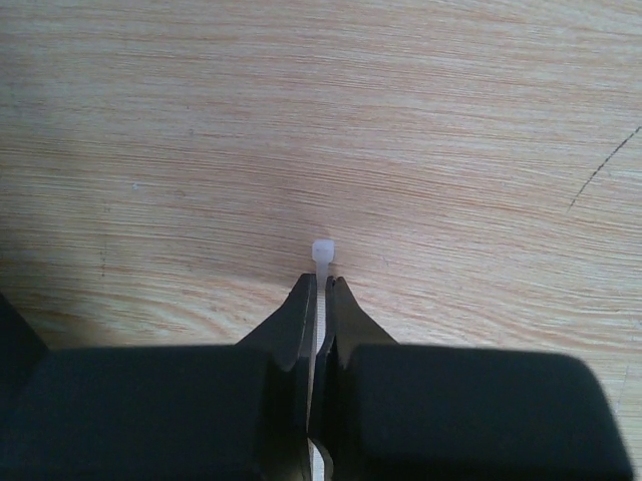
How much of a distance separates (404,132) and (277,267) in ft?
0.23

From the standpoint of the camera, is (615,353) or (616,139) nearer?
(616,139)

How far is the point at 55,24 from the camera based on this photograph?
12.4 centimetres

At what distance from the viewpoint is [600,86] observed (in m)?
0.14

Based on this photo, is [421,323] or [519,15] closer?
[519,15]

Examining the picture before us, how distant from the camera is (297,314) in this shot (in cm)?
10.1

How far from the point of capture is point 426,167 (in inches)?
5.71

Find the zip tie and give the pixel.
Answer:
(322, 250)

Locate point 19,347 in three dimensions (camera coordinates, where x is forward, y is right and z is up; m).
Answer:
(0.123, -0.096, -0.033)

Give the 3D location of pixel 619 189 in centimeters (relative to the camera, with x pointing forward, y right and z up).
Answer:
(15.2, 11.7, 2.0)

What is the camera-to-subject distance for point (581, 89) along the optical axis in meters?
0.14

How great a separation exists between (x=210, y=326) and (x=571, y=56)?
0.547ft

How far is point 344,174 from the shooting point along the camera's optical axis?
0.14 m

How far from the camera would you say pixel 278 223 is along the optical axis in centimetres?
14.7

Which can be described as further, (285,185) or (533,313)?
(533,313)

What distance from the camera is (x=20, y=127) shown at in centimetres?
13.2

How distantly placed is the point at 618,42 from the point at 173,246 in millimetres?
175

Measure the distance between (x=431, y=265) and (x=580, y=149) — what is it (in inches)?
2.76
